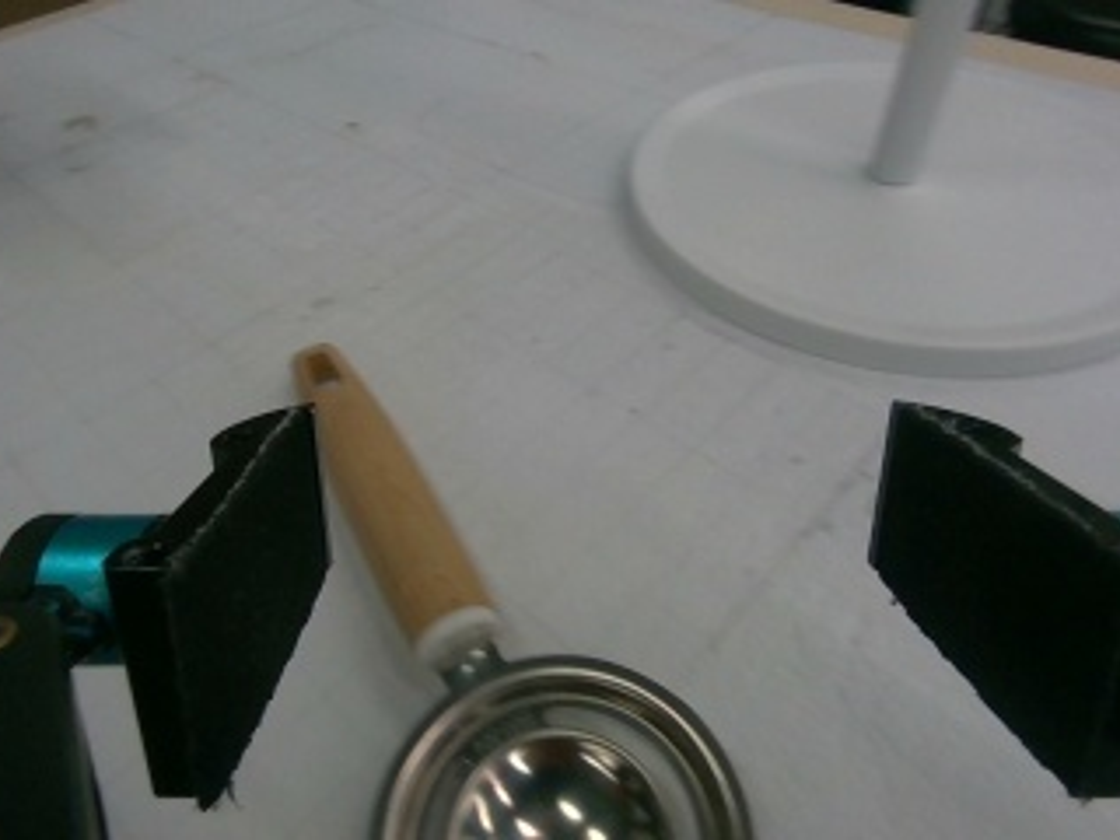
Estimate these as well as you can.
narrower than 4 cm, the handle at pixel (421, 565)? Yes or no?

Yes.

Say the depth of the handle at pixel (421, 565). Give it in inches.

7.1

